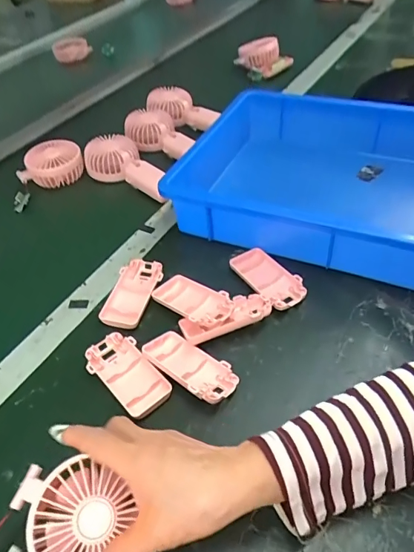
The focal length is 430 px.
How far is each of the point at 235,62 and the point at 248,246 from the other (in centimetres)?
59.9

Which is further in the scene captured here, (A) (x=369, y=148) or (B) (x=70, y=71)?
(B) (x=70, y=71)

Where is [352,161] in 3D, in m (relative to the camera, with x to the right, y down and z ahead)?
(0.227, -0.180, 0.673)

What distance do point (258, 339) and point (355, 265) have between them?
0.139 meters

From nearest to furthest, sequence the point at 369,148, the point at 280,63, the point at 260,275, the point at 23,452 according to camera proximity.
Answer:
the point at 23,452 < the point at 260,275 < the point at 369,148 < the point at 280,63

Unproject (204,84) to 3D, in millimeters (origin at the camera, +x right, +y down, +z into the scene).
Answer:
(-7, -485, 1086)

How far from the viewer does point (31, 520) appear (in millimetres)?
291

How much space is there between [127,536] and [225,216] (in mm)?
333

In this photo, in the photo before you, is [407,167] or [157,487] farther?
[407,167]

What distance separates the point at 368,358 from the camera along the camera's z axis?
420 mm

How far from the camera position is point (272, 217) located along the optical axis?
0.468 metres

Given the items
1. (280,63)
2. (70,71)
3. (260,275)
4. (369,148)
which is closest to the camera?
(260,275)

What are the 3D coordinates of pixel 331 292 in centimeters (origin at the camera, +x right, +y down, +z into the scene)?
(13.8, 1.8, 47.5)

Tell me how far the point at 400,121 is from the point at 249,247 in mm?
297

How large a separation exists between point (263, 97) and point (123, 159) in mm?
240

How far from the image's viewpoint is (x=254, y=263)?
20.23 inches

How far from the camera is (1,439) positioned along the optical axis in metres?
0.388

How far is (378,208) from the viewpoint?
681 millimetres

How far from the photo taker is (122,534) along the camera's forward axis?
27.7cm

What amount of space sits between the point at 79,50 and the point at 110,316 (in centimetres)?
86.6

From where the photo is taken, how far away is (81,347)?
44.7cm

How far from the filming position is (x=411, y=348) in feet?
1.381

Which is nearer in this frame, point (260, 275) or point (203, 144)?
point (260, 275)
